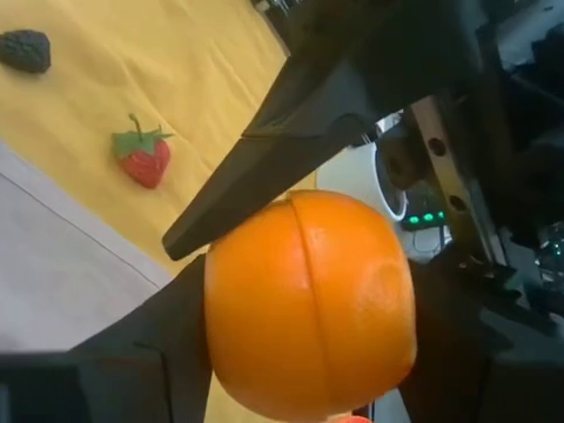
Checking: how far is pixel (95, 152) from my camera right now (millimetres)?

229 mm

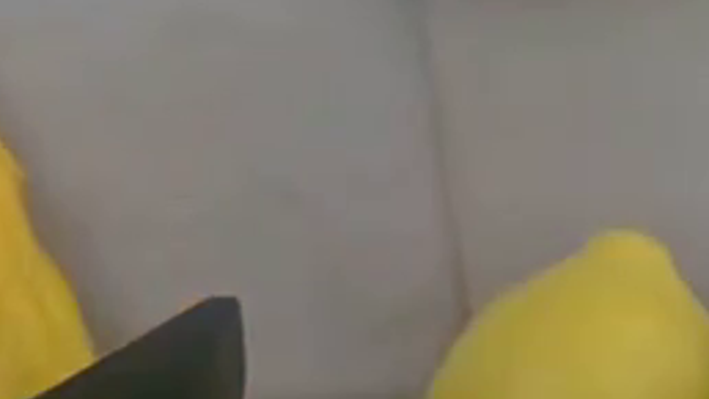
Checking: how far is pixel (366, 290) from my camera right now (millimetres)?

135 mm

